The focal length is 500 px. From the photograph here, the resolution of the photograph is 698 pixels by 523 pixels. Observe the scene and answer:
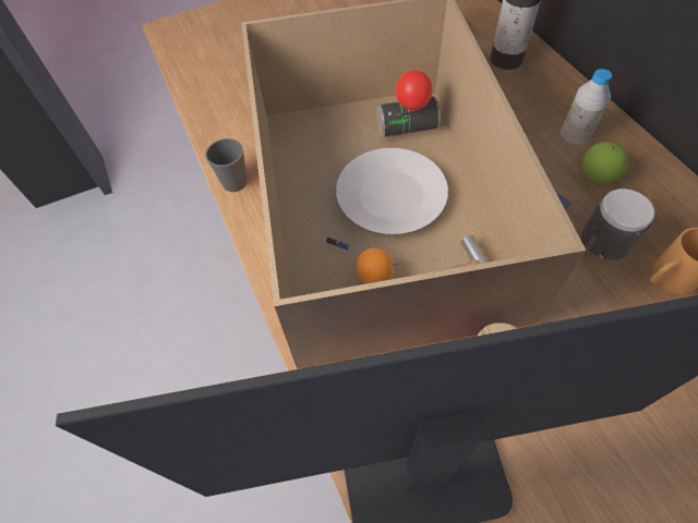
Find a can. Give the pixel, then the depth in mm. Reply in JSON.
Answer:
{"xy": [407, 119], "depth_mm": 1012}

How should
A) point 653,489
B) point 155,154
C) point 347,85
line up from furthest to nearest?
point 155,154, point 347,85, point 653,489

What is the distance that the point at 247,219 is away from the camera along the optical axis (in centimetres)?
96.2

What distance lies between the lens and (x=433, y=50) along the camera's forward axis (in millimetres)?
1048

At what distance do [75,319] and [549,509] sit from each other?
1684 mm

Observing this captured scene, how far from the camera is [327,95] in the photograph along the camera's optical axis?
1094 mm

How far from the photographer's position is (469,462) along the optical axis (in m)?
0.706

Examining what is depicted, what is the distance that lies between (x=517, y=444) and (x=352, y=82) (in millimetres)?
775

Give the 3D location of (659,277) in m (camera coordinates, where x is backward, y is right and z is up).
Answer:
(-0.801, 0.495, -0.025)

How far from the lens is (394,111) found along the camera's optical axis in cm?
100.9

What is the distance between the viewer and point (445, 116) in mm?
1087

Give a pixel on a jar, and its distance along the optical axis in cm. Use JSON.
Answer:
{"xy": [617, 223], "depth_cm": 80.8}

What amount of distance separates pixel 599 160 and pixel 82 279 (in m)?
1.773

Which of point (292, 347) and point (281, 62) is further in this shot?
point (281, 62)

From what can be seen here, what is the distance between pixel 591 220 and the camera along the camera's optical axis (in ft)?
2.829

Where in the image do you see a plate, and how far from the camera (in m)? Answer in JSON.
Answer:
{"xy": [392, 191], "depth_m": 0.977}

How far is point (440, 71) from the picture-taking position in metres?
1.079

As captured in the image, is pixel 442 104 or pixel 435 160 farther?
pixel 442 104

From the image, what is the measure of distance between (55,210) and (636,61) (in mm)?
2092

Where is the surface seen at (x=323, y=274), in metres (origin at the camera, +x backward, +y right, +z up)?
(-0.888, -0.045, -0.022)

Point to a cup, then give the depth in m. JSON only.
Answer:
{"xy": [226, 155], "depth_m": 0.984}
